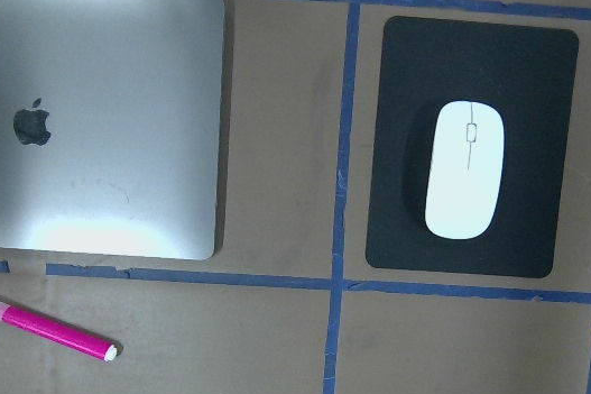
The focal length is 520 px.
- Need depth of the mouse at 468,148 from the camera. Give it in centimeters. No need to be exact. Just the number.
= 42
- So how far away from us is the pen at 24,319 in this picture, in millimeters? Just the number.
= 444
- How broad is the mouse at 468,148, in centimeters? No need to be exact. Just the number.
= 6
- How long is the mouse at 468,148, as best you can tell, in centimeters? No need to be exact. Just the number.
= 11
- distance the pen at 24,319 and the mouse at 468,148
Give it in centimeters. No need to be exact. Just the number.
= 40
